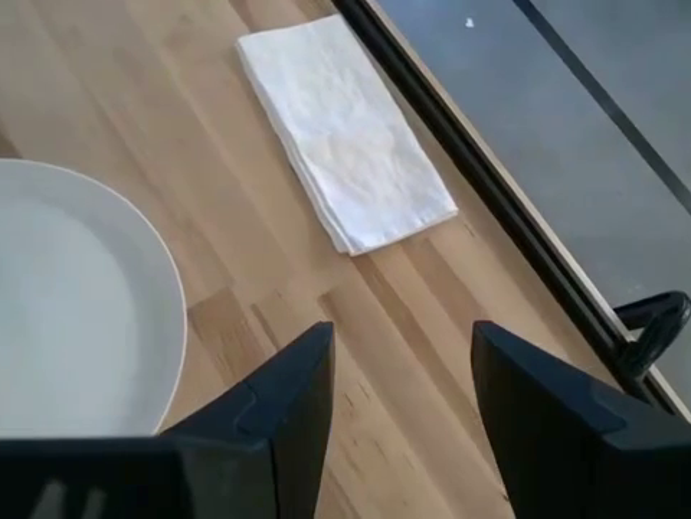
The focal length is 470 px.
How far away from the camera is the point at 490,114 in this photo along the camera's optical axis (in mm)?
1576

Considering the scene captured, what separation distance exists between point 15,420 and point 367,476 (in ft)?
0.801

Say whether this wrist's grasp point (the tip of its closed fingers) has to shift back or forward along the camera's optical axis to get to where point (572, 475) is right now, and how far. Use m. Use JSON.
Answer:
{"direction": "back", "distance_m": 0.045}

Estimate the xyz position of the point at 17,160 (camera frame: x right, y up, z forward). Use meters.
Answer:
(-0.240, 0.072, 0.352)

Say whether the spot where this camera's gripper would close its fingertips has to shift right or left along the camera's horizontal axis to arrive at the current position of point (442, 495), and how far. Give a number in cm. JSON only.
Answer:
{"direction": "right", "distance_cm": 5.9}

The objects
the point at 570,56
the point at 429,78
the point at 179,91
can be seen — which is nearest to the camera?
the point at 179,91

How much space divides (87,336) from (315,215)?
7.71 inches

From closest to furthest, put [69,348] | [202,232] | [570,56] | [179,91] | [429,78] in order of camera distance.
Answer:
1. [69,348]
2. [202,232]
3. [179,91]
4. [429,78]
5. [570,56]

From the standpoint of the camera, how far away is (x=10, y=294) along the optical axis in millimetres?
343

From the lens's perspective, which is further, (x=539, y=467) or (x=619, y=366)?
(x=619, y=366)

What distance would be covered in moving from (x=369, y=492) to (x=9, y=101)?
0.420 meters

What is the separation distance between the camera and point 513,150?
1.545 metres

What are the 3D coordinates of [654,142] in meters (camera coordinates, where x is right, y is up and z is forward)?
(1.145, 0.436, 1.687)

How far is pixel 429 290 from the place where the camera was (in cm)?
40.2

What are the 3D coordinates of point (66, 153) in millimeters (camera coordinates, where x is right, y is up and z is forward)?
(-224, 85, 385)

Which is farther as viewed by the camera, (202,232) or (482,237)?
(482,237)

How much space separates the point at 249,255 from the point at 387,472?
0.198 m

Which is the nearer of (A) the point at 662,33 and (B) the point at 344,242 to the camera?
(B) the point at 344,242

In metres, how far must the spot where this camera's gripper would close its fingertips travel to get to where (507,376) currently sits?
0.029

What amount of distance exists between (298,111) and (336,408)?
0.258 meters

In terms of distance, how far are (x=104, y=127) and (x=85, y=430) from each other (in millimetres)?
239

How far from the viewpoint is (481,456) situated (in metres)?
0.364

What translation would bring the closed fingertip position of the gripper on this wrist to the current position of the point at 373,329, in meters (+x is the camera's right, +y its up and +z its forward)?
(0.008, -0.038, 0.274)

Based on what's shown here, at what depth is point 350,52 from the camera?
458mm

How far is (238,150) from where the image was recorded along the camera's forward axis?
1.356 ft

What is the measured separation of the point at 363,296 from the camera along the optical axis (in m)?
0.390

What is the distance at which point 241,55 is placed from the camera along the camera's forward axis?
437 mm
